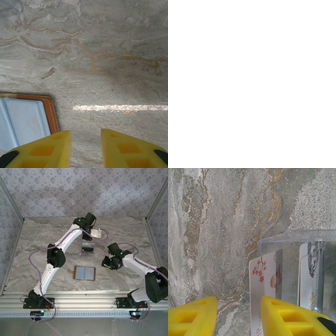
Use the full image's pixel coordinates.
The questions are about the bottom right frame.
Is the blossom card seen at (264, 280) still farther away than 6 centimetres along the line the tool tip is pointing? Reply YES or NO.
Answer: NO
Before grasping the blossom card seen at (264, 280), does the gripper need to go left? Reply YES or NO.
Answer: NO
